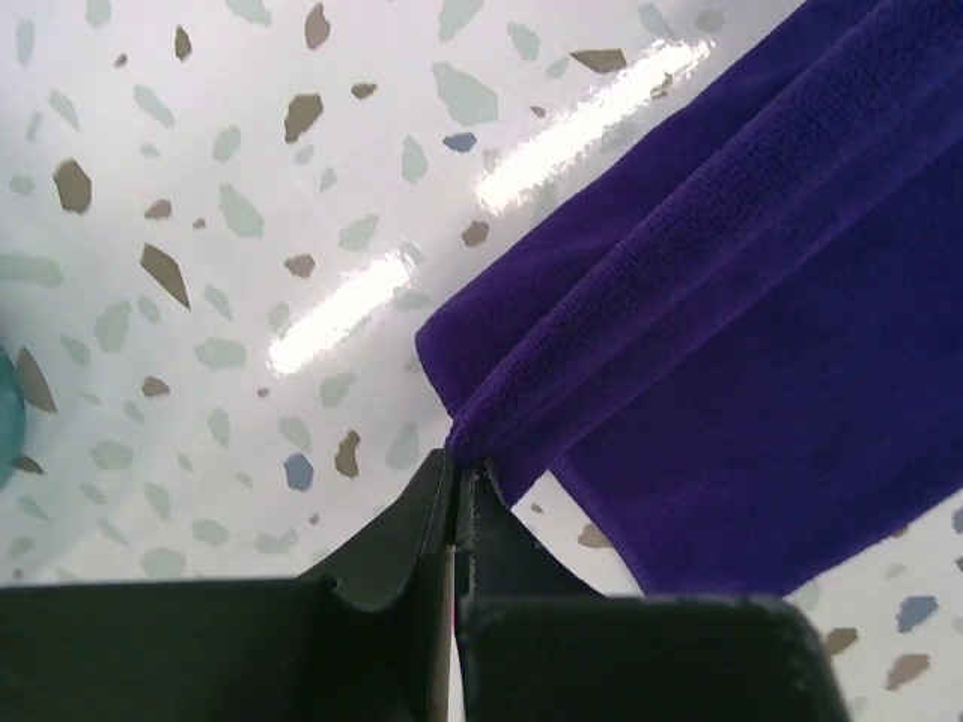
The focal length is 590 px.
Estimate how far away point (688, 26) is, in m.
0.192
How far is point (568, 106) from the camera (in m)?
0.199
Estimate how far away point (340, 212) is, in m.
0.211
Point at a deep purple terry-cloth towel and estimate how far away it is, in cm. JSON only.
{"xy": [790, 397], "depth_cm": 21.0}
